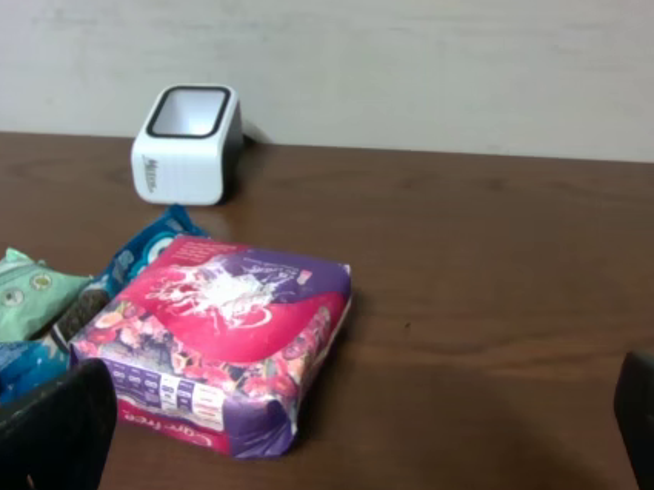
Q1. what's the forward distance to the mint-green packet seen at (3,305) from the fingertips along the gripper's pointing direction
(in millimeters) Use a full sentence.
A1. In the gripper's forward direction, the gap from the tips to the mint-green packet seen at (3,305) measures 189 mm.

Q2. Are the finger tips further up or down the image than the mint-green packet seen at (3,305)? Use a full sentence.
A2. In the image, the finger tips appear further down.

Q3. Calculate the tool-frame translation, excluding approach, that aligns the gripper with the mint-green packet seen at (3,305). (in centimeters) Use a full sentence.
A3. The in-plane displacement from the gripper axis to the mint-green packet seen at (3,305) amounts to 22.5 cm left and 10.7 cm down.

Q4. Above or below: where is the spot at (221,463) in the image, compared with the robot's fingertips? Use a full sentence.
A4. In the image, the spot at (221,463) is below the robot's fingertips.

